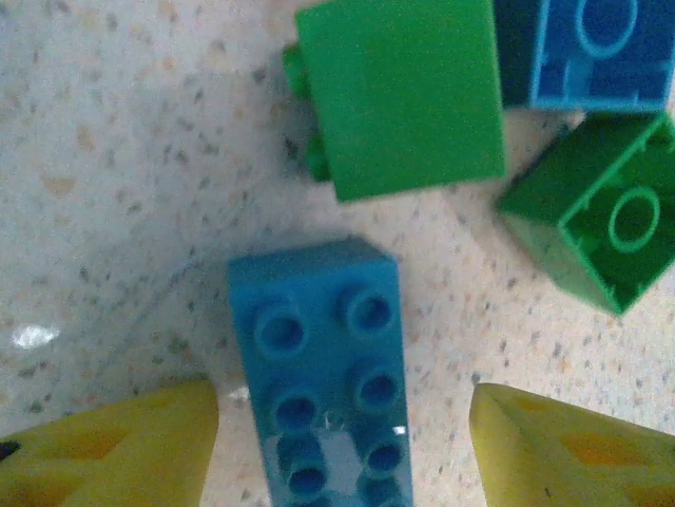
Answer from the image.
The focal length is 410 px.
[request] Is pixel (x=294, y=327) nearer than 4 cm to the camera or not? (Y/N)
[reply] N
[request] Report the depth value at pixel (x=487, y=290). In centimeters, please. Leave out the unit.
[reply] 10.8
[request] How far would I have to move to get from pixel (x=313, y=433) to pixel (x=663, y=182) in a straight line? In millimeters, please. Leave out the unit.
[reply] 93
